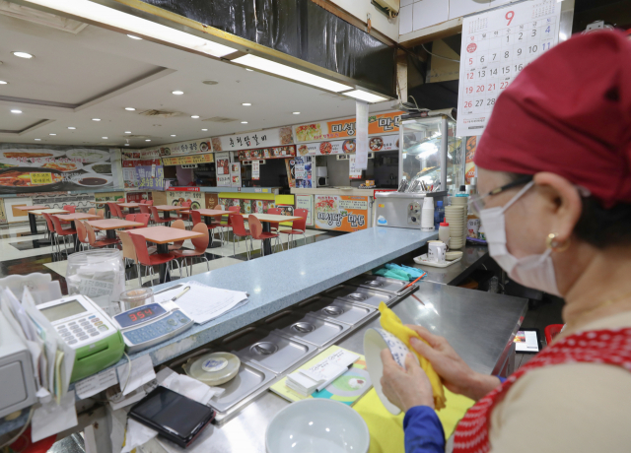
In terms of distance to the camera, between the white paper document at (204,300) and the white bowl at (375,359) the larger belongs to the white paper document.
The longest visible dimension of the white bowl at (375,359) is 15cm.
